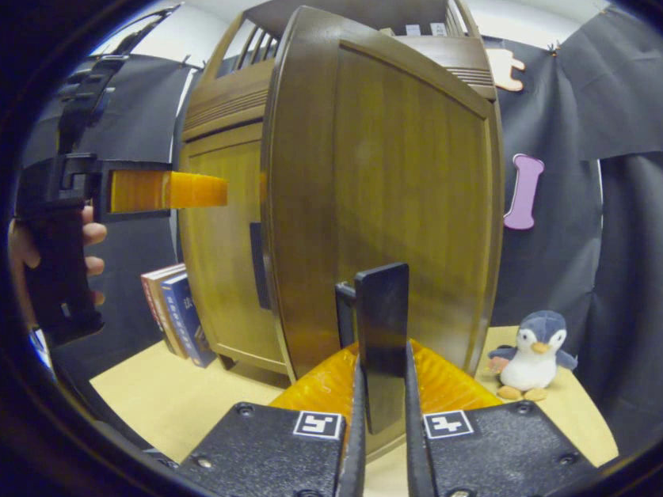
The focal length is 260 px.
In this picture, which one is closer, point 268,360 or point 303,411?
point 303,411

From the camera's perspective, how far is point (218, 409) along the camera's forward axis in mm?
434

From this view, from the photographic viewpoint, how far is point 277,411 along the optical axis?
2.78 inches

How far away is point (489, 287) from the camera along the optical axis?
0.293 m

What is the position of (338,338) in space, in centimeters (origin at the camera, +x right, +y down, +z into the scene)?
(0.3, 6.9, 16.4)

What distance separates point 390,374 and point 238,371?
621 mm

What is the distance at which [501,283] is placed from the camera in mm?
794

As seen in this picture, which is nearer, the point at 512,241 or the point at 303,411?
the point at 303,411

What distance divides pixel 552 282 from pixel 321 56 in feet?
3.476

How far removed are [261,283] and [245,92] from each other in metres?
0.361

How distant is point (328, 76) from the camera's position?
12.9 cm

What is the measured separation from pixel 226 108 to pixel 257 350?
524 mm

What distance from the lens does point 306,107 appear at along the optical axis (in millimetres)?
130

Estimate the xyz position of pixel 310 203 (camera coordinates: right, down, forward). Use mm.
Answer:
(-13, -29, 144)

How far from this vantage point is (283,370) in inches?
18.55

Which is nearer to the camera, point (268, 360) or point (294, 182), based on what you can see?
point (294, 182)

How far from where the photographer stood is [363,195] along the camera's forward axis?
0.163m

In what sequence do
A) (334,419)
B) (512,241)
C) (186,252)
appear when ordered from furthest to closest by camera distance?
(512,241)
(186,252)
(334,419)

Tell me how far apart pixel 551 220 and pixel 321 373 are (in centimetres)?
98.2

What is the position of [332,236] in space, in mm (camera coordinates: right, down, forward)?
(0, -8, 154)

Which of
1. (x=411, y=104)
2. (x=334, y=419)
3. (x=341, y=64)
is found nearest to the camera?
(x=334, y=419)

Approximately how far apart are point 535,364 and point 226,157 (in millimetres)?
713

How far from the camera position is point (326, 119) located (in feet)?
0.453
